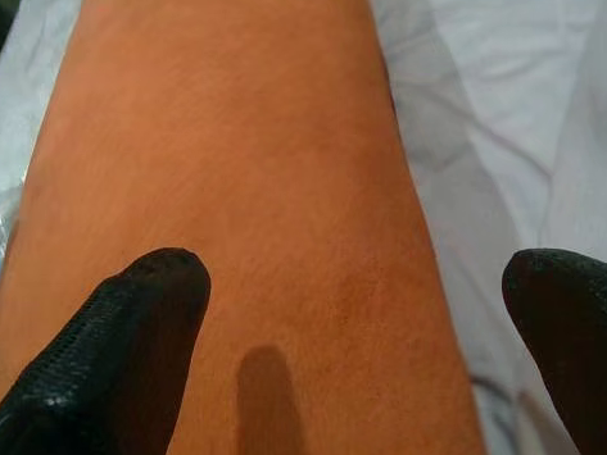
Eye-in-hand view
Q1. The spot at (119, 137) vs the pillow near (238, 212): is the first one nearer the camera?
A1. No

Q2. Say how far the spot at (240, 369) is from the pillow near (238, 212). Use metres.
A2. 0.054 m

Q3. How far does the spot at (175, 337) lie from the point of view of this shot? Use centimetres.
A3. It's 8.7 cm away.

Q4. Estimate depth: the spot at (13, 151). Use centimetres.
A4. It's 56.0 cm away.

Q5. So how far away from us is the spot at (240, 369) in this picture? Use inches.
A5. That's 5.5 in.

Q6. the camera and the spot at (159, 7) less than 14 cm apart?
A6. No

